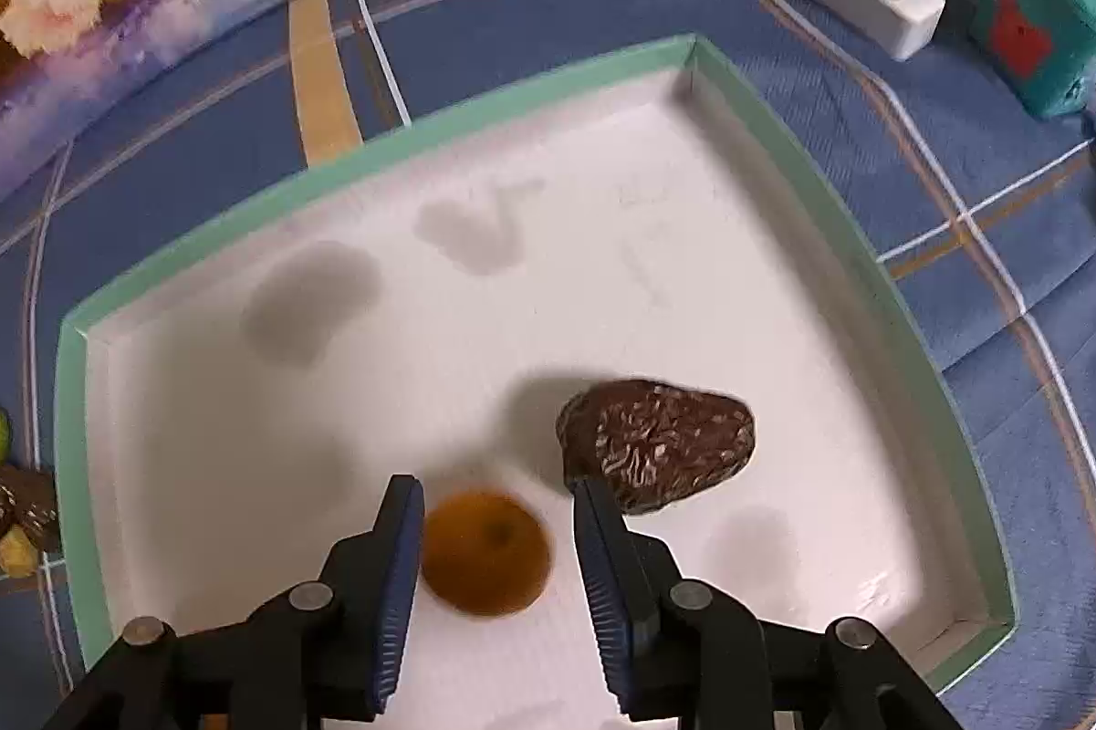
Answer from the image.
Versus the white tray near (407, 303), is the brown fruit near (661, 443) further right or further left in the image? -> right
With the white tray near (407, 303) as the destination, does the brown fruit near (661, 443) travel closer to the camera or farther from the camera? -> farther
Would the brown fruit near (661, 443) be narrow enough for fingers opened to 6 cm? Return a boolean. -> True
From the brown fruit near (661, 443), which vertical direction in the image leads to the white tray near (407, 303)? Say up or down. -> up
